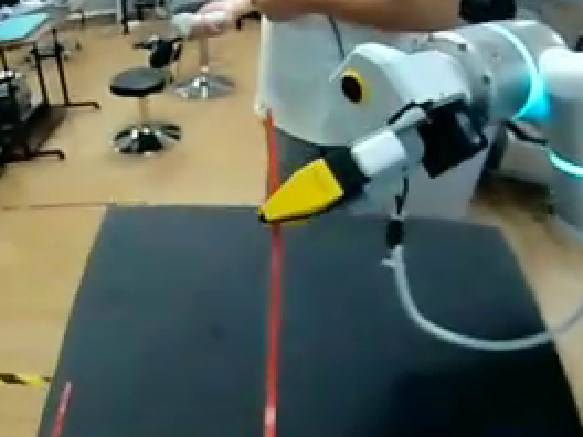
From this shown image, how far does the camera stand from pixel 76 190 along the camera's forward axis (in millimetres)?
2045

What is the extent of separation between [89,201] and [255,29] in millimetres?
2810

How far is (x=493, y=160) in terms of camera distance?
229.2 centimetres

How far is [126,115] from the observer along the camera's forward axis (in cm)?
264.4

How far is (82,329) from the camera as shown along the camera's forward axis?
0.545 meters

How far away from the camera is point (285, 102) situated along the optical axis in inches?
34.80

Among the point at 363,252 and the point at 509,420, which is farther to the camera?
the point at 363,252

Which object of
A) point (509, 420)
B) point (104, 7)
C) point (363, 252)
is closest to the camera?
point (509, 420)

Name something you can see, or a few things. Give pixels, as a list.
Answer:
- red tape (272, 343)

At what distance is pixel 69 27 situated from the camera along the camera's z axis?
423.3 cm

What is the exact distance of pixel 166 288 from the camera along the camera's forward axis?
24.07 inches

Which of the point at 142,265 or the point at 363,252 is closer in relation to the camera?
the point at 142,265

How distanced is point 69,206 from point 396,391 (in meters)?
1.837

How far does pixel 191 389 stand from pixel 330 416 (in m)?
0.162

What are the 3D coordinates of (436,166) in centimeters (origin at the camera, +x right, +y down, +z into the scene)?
(11.1, -4.4, 35.2)

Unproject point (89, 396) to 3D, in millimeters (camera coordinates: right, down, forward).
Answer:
(-233, 197, 473)

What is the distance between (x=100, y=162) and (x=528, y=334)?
84.21 inches

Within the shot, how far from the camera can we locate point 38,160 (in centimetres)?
226.1
